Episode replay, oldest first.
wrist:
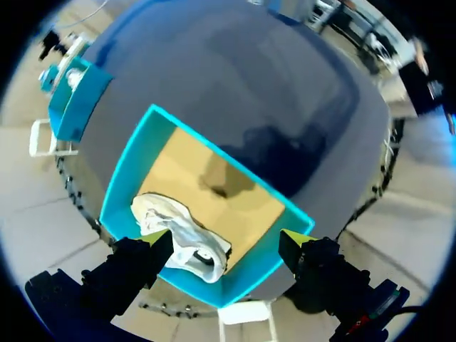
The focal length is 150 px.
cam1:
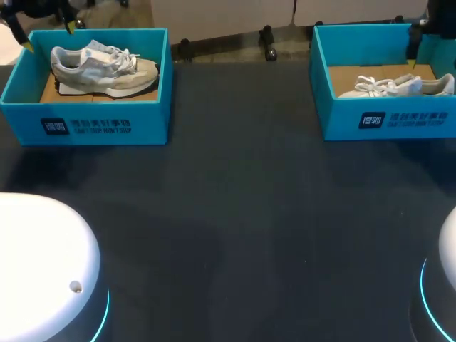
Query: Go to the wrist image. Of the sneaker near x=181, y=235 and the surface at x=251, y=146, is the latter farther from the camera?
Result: yes
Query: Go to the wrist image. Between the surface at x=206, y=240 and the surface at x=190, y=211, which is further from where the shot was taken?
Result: surface at x=190, y=211
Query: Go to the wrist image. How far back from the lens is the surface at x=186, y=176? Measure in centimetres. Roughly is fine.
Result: 38
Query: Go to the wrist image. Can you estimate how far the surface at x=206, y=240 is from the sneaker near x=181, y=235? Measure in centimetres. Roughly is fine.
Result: 6
